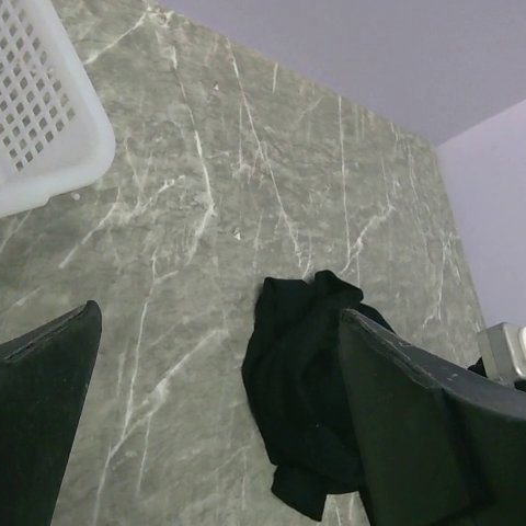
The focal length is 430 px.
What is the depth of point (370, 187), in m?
0.69
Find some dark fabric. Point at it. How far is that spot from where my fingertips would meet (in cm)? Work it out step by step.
Where the fingertips would meet: at (218, 316), depth ≈ 14.9 cm
Dark fabric: at (292, 369), depth ≈ 44.1 cm
Forward = object depth - fingertip depth = 44.1 - 14.9 = 29.2 cm
Right of the fingertips ≈ 6.4 cm
Down from the fingertips ≈ 8.9 cm
Total distance = √(forward² + right² + down²) = √(29.2² + 6.4² + 8.9²) = 31.2 cm
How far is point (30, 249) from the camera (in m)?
0.33
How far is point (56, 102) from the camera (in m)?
0.28
